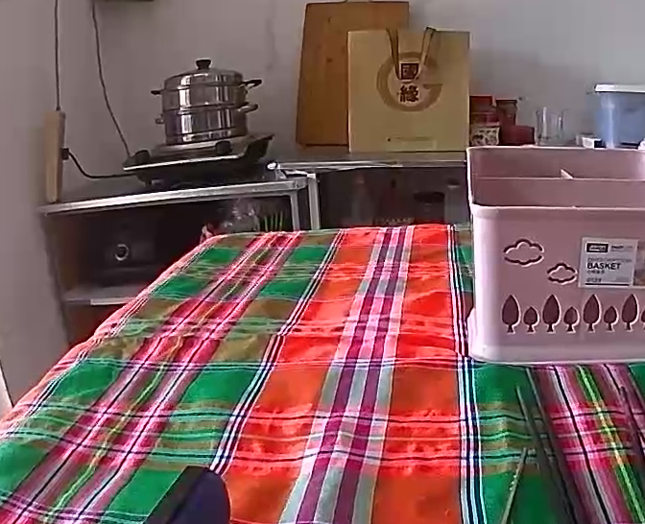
- depth of pixel (195, 210) (cm): 156
- estimated depth of pixel (405, 96) (cm): 147
- depth at pixel (465, 419) (cm): 33
- distance pixel (540, 21) to pixel (123, 282) (cm): 143
- sensor-to-pixel (346, 192) distance (cm): 169
